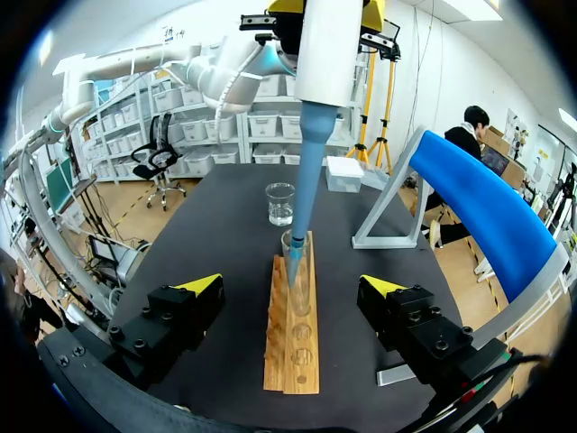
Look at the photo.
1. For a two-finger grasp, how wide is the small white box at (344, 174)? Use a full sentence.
Side to side, the width of the small white box at (344, 174) is about 11.5 cm.
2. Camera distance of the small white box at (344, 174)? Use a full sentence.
From where the picture was taken, the small white box at (344, 174) is about 53.9 cm away.
